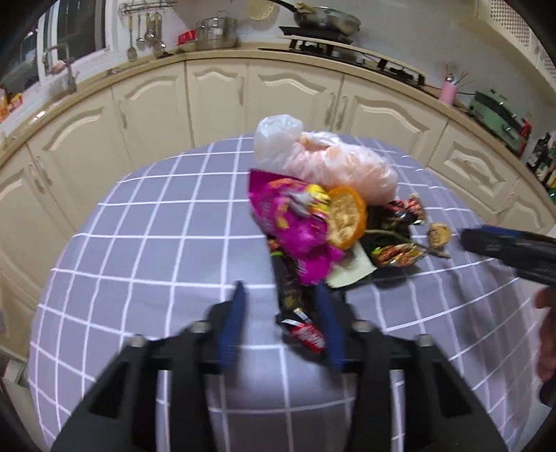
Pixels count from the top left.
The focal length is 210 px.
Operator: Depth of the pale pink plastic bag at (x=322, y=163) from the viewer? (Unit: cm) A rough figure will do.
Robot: Roughly 14 cm.
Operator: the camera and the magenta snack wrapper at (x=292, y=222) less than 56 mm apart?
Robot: No.
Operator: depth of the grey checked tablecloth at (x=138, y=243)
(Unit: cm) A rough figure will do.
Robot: It's roughly 14 cm from the lens.
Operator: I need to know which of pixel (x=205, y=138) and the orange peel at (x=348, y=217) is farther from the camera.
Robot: Pixel (x=205, y=138) sits farther back.
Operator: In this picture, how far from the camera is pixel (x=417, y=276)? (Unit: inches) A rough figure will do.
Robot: The camera is 6 in from pixel (x=417, y=276).
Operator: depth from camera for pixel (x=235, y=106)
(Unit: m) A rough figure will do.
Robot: 0.88 m, roughly.
